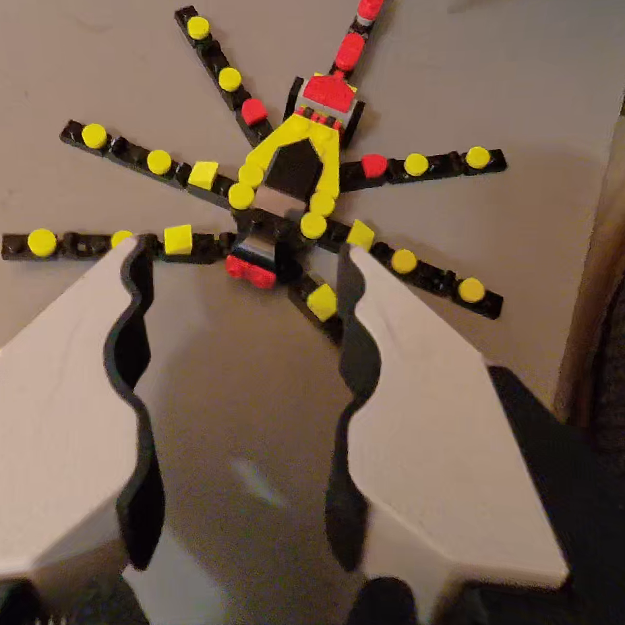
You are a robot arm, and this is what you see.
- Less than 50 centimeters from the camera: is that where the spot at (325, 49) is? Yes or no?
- Yes
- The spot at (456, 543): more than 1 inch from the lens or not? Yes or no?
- Yes
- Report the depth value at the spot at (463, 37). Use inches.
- The spot at (463, 37) sits 9 inches from the camera.
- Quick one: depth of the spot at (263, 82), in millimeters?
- The range from the camera to the spot at (263, 82) is 206 millimeters.
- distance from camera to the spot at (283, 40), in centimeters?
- The spot at (283, 40) lies at roughly 21 centimeters from the camera.
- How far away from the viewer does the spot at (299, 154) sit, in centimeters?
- The range from the camera to the spot at (299, 154) is 17 centimeters.
